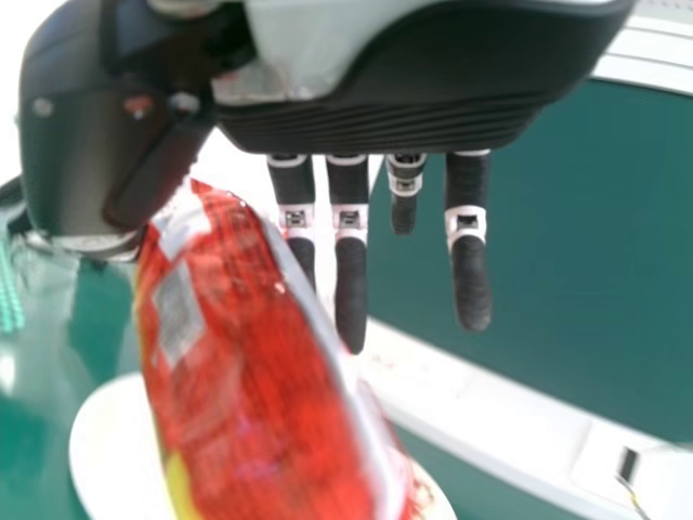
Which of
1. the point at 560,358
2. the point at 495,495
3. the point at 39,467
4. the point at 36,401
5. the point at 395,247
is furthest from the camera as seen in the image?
the point at 395,247

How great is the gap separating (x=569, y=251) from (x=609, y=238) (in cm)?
5.7

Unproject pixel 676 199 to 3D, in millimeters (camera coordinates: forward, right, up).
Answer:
(443, 403, 79)

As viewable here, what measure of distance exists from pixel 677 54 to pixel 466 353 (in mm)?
571

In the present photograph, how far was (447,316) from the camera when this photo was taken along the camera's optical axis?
0.569 meters

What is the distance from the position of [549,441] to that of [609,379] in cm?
10.7

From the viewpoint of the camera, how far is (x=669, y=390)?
39.3 centimetres

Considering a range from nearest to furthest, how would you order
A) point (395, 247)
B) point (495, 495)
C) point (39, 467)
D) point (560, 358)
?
1. point (39, 467)
2. point (495, 495)
3. point (560, 358)
4. point (395, 247)

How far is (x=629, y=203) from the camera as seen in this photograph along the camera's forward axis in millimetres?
479

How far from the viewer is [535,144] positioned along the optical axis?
22.73 inches

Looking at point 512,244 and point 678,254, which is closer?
point 678,254

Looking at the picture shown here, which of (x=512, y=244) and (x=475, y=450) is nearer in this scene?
(x=475, y=450)

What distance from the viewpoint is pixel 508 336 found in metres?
0.519

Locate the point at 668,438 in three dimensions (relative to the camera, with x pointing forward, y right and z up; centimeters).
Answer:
(37.4, 35.1, -20.9)

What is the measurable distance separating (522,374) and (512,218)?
0.218 m

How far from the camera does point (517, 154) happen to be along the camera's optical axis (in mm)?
588

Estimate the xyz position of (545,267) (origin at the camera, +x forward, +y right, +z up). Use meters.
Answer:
(0.519, 0.236, -0.009)

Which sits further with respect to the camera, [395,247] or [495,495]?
[395,247]

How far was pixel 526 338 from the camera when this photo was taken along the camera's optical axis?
1.659 ft

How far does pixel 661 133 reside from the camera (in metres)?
0.471

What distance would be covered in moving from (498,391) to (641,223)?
0.289m

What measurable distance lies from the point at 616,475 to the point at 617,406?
92 millimetres

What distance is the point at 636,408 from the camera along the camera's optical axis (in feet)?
1.343
